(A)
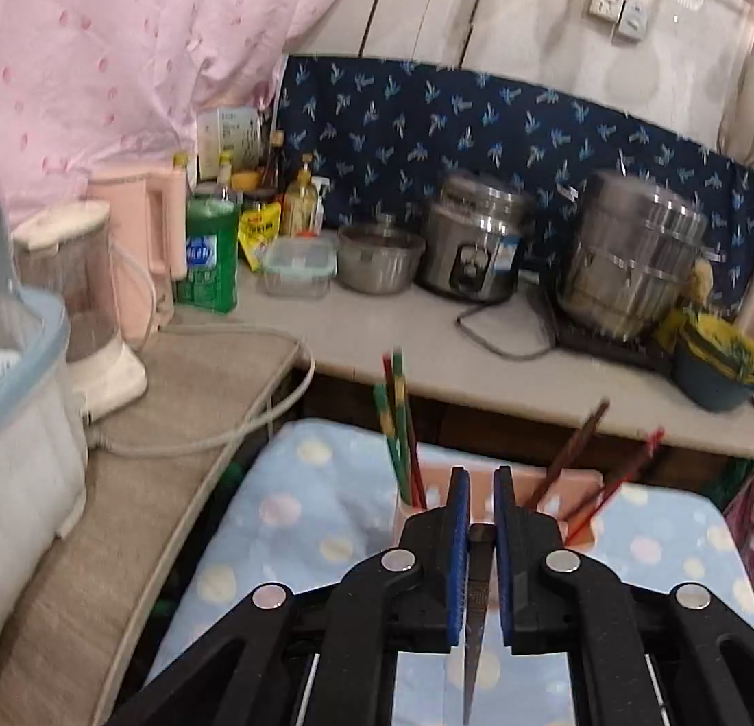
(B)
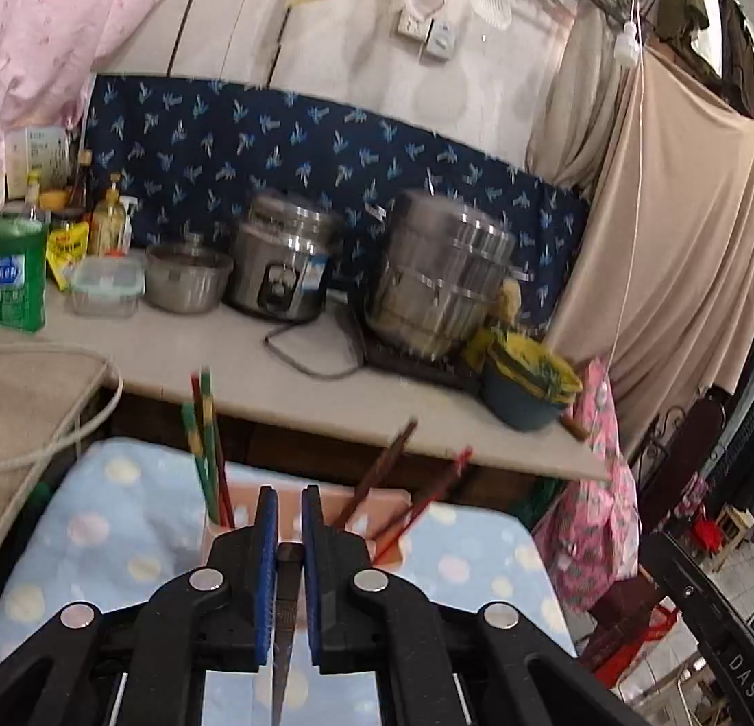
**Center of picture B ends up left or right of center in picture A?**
Right.

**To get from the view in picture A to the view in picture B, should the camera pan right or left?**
Right.

